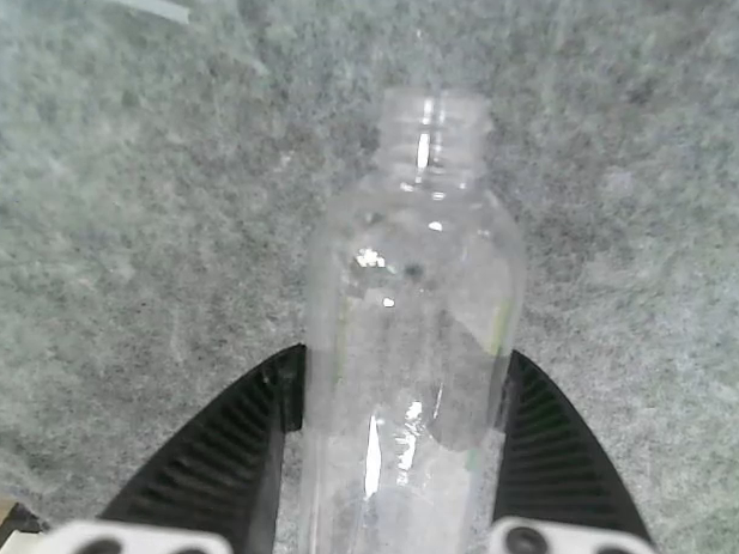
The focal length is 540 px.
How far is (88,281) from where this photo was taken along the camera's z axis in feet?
0.46

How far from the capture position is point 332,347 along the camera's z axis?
14.0 centimetres

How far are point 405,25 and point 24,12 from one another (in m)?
0.08

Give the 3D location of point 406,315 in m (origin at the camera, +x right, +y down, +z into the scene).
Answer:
(0.009, 0.010, 0.137)

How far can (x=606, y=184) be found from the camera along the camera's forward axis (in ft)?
0.47

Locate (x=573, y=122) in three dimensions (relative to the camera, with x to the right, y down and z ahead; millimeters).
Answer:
(50, -38, 136)

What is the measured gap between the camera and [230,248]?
0.461 ft

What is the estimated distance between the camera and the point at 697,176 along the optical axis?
0.14 metres

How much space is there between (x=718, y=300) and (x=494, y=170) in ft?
0.26

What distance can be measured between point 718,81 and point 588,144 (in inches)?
1.34

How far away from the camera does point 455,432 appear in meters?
0.15

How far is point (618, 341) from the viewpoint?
161 millimetres

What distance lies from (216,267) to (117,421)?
57mm

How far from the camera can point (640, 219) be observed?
147mm

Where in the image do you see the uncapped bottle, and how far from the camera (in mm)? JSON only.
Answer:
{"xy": [415, 351], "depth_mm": 140}

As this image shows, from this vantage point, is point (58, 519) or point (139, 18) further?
point (58, 519)
